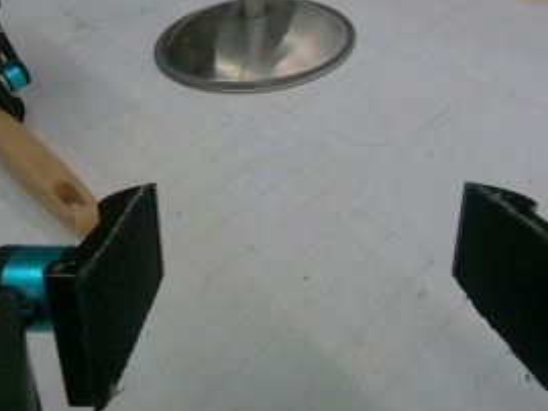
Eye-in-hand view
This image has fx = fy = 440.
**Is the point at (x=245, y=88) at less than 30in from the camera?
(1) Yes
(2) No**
(1)

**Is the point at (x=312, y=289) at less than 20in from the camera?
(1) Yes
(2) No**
(1)

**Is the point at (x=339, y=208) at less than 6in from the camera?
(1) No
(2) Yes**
(1)

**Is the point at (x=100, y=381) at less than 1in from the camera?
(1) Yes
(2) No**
(2)

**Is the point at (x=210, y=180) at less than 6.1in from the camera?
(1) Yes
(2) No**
(2)

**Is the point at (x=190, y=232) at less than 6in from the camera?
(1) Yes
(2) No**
(2)

